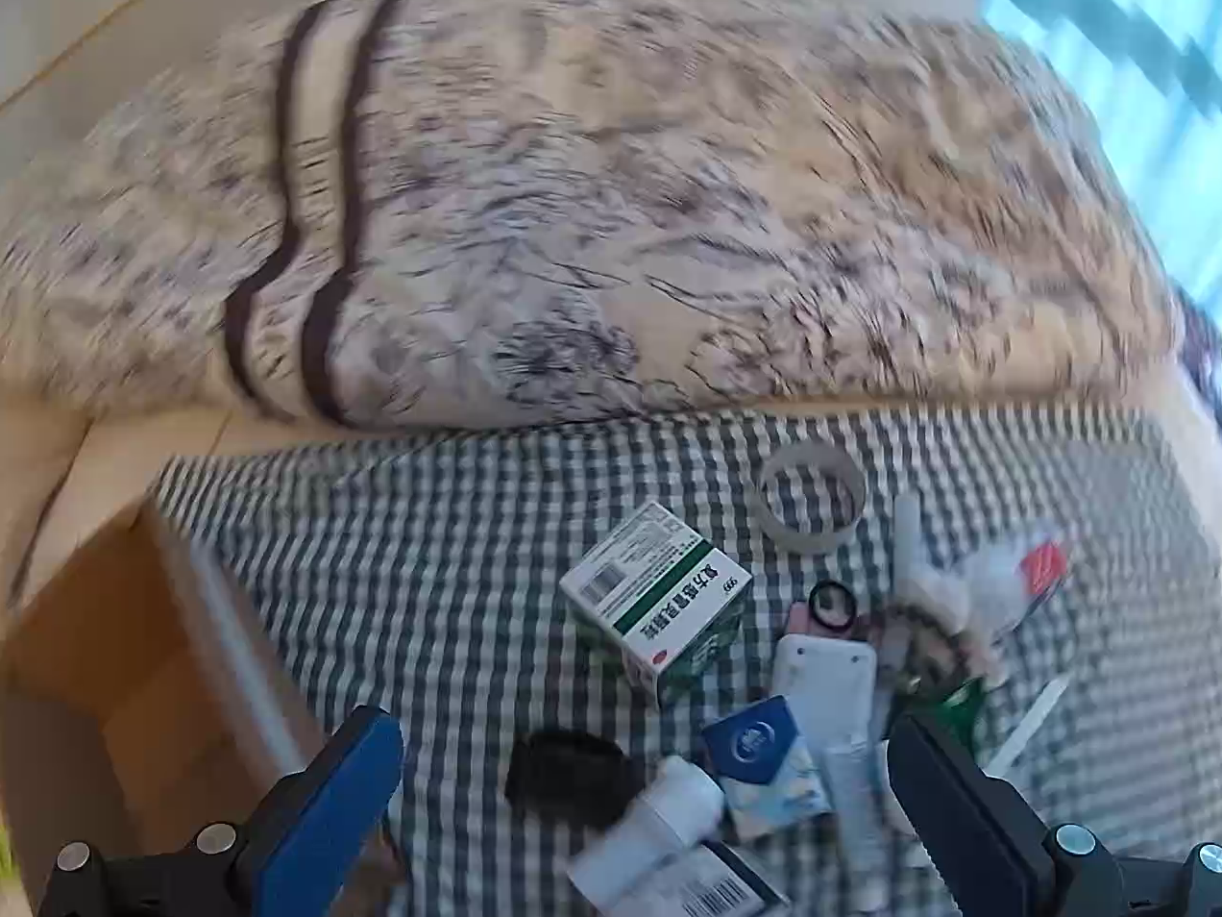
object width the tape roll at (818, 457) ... 3 inches
